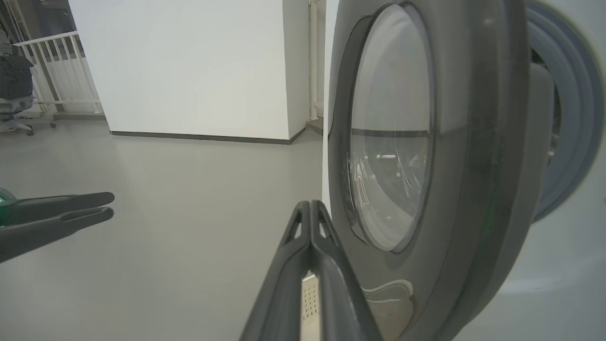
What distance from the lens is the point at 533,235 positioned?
256mm

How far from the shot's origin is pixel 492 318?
298 mm

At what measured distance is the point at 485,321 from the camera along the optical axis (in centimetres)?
30.8

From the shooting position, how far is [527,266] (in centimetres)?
26.2

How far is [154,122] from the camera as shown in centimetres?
168.6

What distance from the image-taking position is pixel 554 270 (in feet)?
0.779

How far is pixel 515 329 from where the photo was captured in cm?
27.3

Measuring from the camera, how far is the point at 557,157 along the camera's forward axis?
22.2 centimetres

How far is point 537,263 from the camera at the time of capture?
25.3cm
